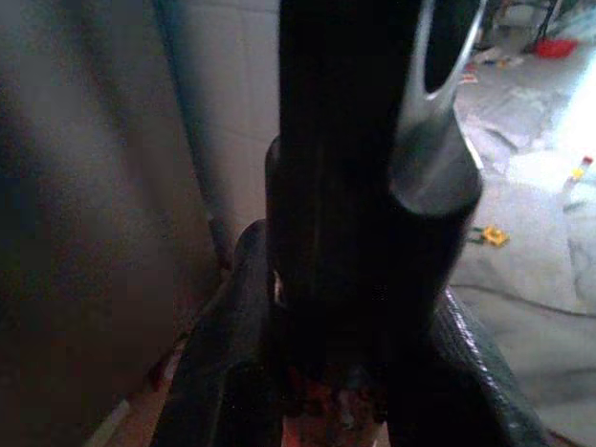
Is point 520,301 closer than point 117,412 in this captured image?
No

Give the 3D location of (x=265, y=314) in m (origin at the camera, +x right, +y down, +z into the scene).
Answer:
(-0.006, 0.015, 0.066)

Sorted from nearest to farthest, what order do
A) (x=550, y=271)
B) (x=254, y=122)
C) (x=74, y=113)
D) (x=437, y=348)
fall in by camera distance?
(x=437, y=348) < (x=74, y=113) < (x=254, y=122) < (x=550, y=271)

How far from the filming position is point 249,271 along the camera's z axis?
73 mm

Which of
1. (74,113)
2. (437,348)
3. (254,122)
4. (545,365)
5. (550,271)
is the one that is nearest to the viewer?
(437,348)

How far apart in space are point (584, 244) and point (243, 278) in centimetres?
143.6

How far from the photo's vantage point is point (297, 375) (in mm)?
69

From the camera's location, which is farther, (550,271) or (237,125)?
(550,271)

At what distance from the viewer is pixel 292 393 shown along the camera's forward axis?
72 millimetres

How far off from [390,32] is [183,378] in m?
0.057

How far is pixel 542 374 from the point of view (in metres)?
0.893

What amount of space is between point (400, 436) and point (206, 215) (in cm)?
80.8

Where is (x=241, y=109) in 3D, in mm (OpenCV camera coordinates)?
(-108, -216, 738)

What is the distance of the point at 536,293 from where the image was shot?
3.487 feet

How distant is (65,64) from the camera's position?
1.623 ft

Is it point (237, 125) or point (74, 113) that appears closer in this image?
point (74, 113)

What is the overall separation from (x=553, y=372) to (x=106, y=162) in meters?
1.029

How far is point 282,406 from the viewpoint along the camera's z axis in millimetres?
69

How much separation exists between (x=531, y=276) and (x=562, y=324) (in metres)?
0.162

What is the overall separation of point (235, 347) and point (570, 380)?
1.089 m

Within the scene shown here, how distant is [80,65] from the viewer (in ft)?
1.675

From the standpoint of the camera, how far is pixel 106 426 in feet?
2.628

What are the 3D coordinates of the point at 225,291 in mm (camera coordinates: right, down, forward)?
(-13, 12, 72)
